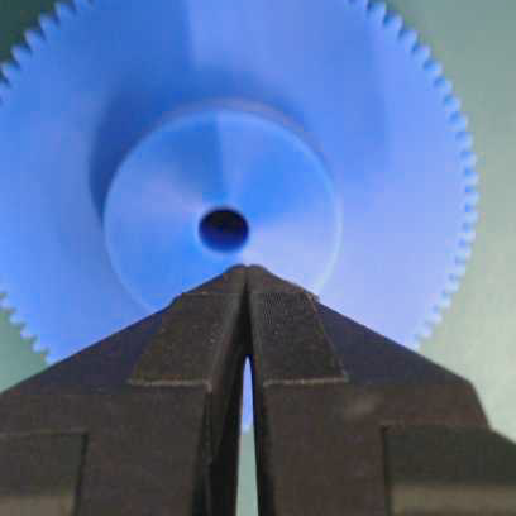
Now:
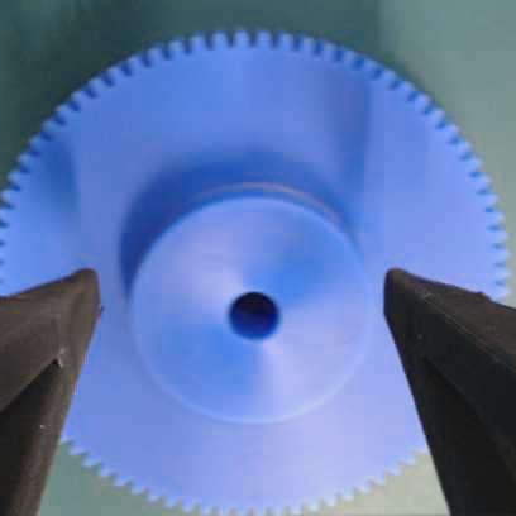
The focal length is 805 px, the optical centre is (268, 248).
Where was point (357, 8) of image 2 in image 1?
out of view
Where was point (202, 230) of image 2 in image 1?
[167, 148]
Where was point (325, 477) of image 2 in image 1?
hidden
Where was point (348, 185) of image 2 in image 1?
[312, 98]
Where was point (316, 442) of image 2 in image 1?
hidden
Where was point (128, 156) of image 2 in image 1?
[94, 79]
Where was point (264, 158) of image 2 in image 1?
[228, 76]
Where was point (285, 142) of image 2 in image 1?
[247, 58]
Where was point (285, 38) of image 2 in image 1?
out of view
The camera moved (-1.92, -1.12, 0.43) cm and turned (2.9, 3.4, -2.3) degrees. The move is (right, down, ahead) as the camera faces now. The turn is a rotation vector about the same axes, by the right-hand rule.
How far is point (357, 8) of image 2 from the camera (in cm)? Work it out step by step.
In image 1: out of view, so can't triangulate
Depth ~ 19.0 cm
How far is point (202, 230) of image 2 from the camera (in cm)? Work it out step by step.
In image 1: (167, 148)
Lens distortion: small
Corrected for the turn = (167, 148) rotated by (-2.9, -3.4, 2.3) degrees = (122, 183)
Shift in x = 122 - 202 = -80 px
Pixels from centre = 122 - 268 = -146 px
Depth = (focal length * move right - pixels from centre * move ahead) / shift = (805 * (-1.92) - (-146) * 0.43) / (-80) = (-1545.6 - (-62.78)) / (-80) = -1482.82 / (-80) = 18.5 cm
